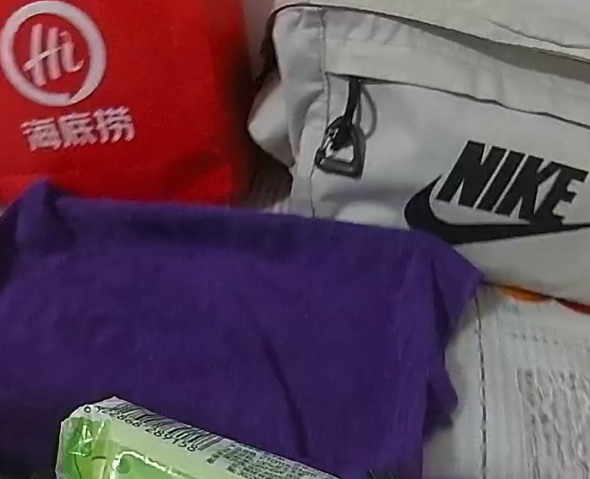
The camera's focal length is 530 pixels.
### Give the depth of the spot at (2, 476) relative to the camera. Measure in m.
0.24 meters.

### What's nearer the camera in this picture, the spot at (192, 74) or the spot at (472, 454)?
The spot at (472, 454).

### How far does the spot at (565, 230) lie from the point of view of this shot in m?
0.31 meters.

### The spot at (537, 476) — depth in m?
0.24 meters.

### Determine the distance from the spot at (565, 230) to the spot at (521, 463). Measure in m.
0.15 meters.

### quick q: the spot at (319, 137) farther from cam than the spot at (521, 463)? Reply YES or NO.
YES.

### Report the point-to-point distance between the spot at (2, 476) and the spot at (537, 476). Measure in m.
0.29 meters.

